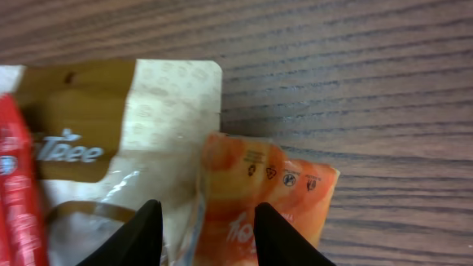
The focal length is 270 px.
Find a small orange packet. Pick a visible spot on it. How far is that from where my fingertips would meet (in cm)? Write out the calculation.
Where the fingertips would meet: pixel (210, 215), depth ≈ 9.5 cm
Small orange packet: pixel (251, 175), depth ≈ 9.5 cm
Ahead = object depth - fingertip depth = 9.5 - 9.5 = 0.0 cm
Right of the fingertips ≈ 1.5 cm
Down from the fingertips ≈ -1.4 cm
Total distance = √(ahead² + right² + down²) = √(0.0² + 1.5² + (-1.4)²) = 2.1 cm
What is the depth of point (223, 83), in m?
0.133
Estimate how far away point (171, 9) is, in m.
0.139
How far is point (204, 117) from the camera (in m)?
0.125
